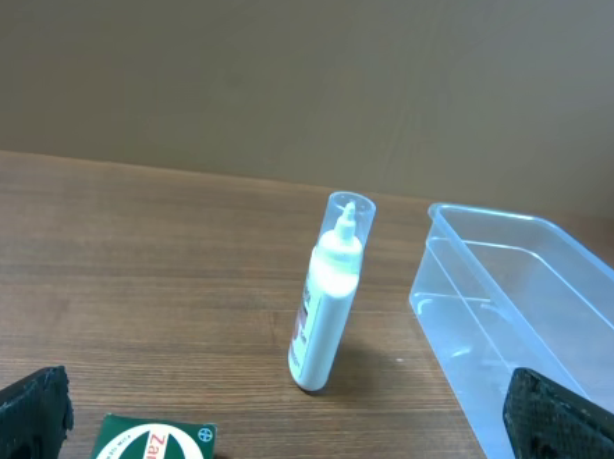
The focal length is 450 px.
(1) Assuming camera axes x right, y down, z forward, what's the position vector of the white bottle with respect to the gripper fingertips, in centimeters?
Solution: (2.9, -1.9, 18.0)
(2) What move, in centimeters along the camera axes (x right, y down, z forward), would bring the gripper's fingertips exactly to the green pack?
Solution: (-7.1, 7.8, 13.2)
